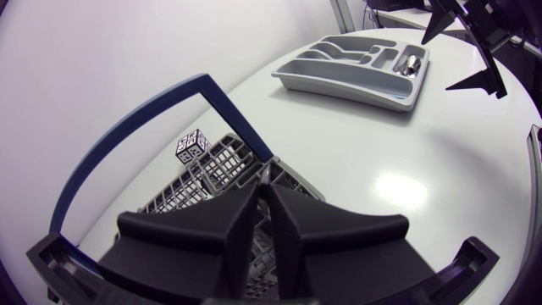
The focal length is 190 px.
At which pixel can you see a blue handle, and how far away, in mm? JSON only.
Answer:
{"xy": [212, 88], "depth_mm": 106}

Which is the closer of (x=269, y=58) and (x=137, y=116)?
(x=137, y=116)

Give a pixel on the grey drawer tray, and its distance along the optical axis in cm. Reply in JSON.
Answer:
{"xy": [356, 80], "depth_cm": 38.4}

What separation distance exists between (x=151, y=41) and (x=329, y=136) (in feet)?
1.920

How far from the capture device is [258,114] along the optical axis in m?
0.473

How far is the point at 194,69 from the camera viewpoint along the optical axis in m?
0.604

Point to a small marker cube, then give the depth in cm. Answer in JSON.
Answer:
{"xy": [192, 143], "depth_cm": 38.4}

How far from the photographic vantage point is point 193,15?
1.761 ft

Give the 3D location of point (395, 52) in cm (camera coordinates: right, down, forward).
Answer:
(33.1, -21.5, 35.9)

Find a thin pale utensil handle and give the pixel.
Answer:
(265, 173)

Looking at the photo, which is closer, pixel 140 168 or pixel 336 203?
pixel 336 203

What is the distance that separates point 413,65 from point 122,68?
0.801 metres

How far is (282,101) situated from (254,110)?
0.079 meters

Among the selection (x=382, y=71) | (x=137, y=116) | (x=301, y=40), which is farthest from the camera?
(x=301, y=40)

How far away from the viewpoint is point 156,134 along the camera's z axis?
57.8cm

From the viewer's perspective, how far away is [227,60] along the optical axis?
0.672 m

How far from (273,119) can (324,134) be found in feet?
0.446

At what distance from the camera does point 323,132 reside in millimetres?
330

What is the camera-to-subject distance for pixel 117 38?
0.402 meters

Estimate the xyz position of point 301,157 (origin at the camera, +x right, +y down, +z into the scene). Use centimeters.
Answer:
(6.4, 3.1, 31.1)

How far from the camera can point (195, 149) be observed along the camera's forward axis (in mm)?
388
